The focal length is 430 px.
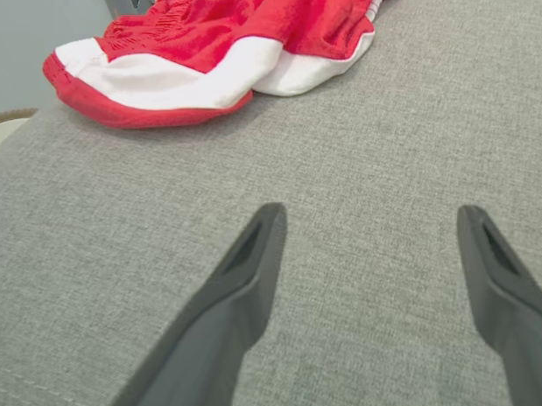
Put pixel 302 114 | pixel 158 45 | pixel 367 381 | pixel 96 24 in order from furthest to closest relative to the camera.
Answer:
pixel 96 24, pixel 158 45, pixel 302 114, pixel 367 381

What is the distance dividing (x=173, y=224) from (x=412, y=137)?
114 millimetres

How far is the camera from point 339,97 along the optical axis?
220 millimetres

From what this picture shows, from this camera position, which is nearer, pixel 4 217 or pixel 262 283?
pixel 262 283

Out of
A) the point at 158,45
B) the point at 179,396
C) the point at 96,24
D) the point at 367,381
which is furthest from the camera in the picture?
the point at 96,24

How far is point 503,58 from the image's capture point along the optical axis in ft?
0.726

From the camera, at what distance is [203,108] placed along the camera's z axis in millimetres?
206

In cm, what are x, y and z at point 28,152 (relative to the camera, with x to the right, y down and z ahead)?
(-12.3, -2.6, 24.5)

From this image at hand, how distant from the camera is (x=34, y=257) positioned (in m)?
0.200

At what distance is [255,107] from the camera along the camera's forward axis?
0.227 m

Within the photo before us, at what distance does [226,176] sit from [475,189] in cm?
11.1

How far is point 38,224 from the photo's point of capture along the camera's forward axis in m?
0.209

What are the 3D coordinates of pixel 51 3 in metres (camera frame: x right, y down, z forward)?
(-0.312, -0.287, 0.670)

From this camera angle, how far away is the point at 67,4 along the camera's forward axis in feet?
2.262

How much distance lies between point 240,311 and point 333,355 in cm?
7.9

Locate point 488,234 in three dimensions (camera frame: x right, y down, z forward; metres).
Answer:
(0.047, 0.007, 0.086)

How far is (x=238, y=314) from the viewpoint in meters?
0.081

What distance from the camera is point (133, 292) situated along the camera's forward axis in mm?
179

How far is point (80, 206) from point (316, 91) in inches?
4.90

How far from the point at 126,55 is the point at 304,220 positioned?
0.133 meters

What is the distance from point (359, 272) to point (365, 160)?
56 mm

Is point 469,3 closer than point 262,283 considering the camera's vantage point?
No

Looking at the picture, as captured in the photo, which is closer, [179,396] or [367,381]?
[179,396]
